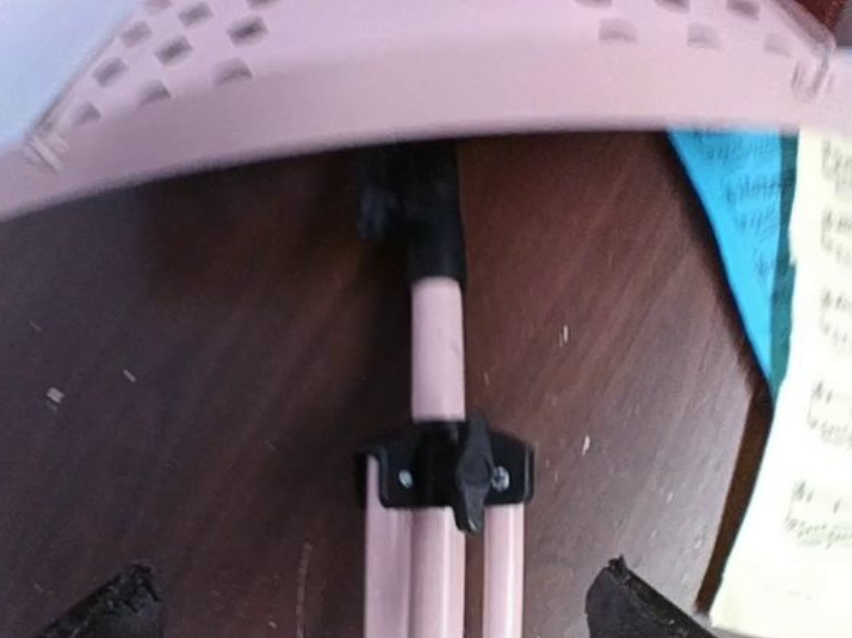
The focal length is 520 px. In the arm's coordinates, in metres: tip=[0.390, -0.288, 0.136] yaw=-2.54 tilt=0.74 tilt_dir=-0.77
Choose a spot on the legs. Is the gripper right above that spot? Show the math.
Legs: at (437, 601)
Where the gripper would land: (412, 561)
Error right in the picture ≈ 0.007 m
Error up in the picture ≈ -0.012 m
Picture right, in the arm's axes = (cos(yaw), sin(yaw)) = (cos(-2.54), sin(-2.54)) = (-0.824, -0.566)
Picture up, in the arm's axes = (-sin(yaw), cos(yaw)) = (0.566, -0.824)
Move = error right × picture right + error up × picture up = 0.007 × (-0.824, -0.566) + (-0.012) × (0.566, -0.824) = (-0.013, 0.006) m
Goal = tip + move = (0.390, -0.288) + (-0.013, 0.006) = (0.377, -0.282) m
Length of the move = √((-0.013)² + 0.006²) = 0.014 m
Lined up (within 0.02 m)? 0.014 < 0.02, so yes
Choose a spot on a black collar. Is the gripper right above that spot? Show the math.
Black collar: at (457, 473)
Where the gripper would land: (412, 561)
Error right in the picture ≈ 0.014 m
Error up in the picture ≈ 0.027 m
Picture right, in the arm's axes = (cos(yaw), sin(yaw)) = (cos(-2.54), sin(-2.54)) = (-0.824, -0.566)
Picture up, in the arm's axes = (-sin(yaw), cos(yaw)) = (0.566, -0.824)
Move = error right × picture right + error up × picture up = 0.014 × (-0.824, -0.566) + 0.027 × (0.566, -0.824) = (0.004, -0.030) m
Goal = tip + move = (0.390, -0.288) + (0.004, -0.030) = (0.394, -0.318) m
Length of the move = √(0.004² + (-0.030)²) = 0.030 m
Lined up (within 0.02 m)? 0.030 ≥ 0.02, so no
